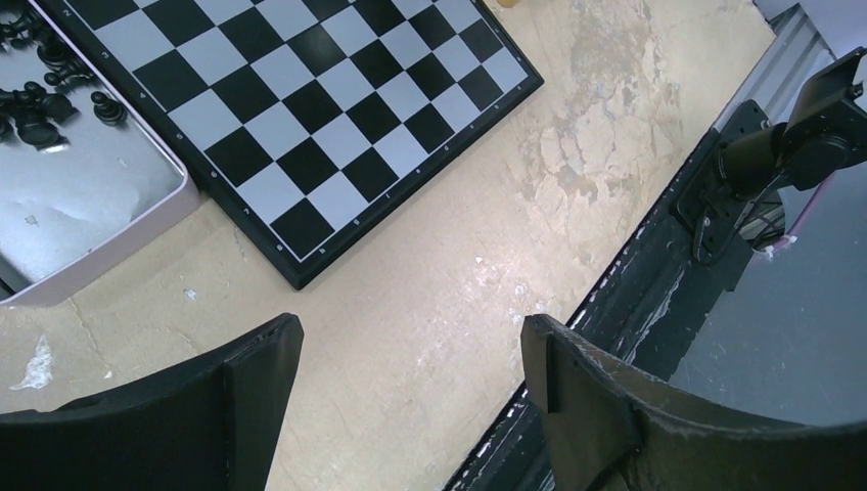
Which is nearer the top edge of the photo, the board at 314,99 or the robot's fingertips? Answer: the board at 314,99
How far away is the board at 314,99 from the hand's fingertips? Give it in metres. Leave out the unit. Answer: 0.230
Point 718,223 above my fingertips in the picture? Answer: yes
